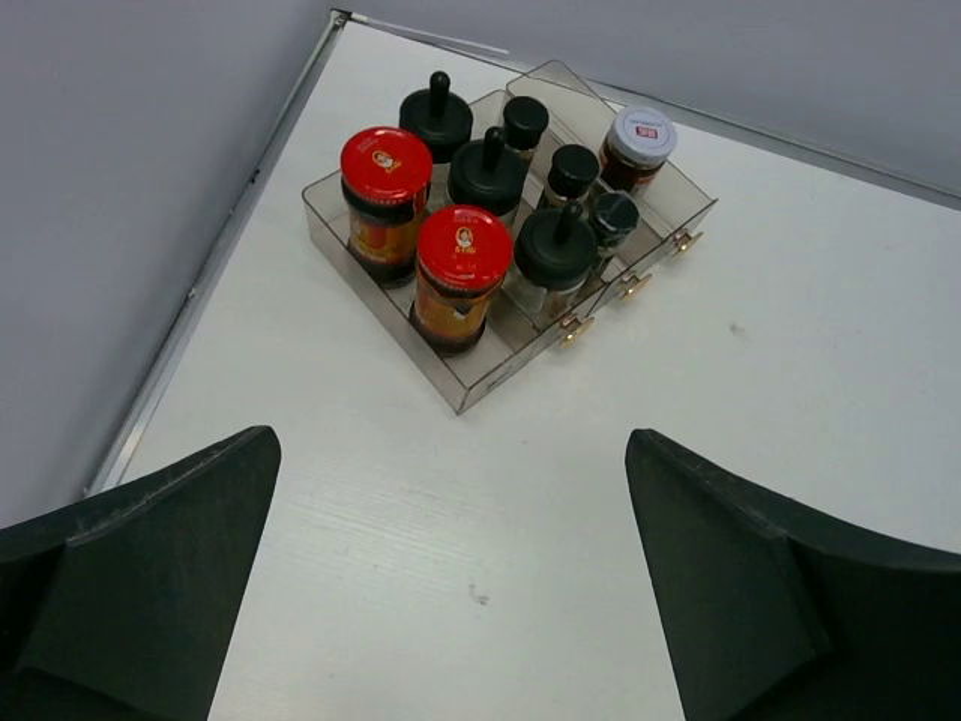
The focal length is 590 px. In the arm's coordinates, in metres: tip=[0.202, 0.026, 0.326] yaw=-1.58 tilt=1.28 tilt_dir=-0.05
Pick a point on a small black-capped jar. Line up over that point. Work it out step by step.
Small black-capped jar: at (575, 168)
Spot straight below the gripper: (400, 556)
Error right in the picture ≈ 0.120 m
Error up in the picture ≈ 0.294 m
Picture right, in the arm's axes = (cos(yaw), sin(yaw)) = (cos(-1.58), sin(-1.58)) = (-0.009, -1.000)
Picture up, in the arm's axes = (-sin(yaw), cos(yaw)) = (1.000, -0.009)
Move = error right × picture right + error up × picture up = 0.120 × (-0.009, -1.000) + 0.294 × (1.000, -0.009) = (0.293, -0.123) m
Target = tip + move = (0.202, 0.026) + (0.293, -0.123) = (0.495, -0.097) m
Distance to move = √(0.293² + (-0.123)²) = 0.318 m
Lined up before moving (within 0.02 m)? 0.318 ≥ 0.02, so no
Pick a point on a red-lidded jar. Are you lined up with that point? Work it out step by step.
Red-lidded jar: at (385, 161)
Spot straight below the gripper: (400, 556)
Error right in the picture ≈ -0.030 m
Error up in the picture ≈ 0.252 m
Picture right, in the arm's axes = (cos(yaw), sin(yaw)) = (cos(-1.58), sin(-1.58)) = (-0.009, -1.000)
Picture up, in the arm's axes = (-sin(yaw), cos(yaw)) = (1.000, -0.009)
Move = error right × picture right + error up × picture up = -0.030 × (-0.009, -1.000) + 0.252 × (1.000, -0.009) = (0.252, 0.028) m
Target = tip + move = (0.202, 0.026) + (0.252, 0.028) = (0.454, 0.054) m
Distance to move = √(0.252² + 0.028²) = 0.254 m
Lined up (within 0.02 m)? 0.254 ≥ 0.02, so no
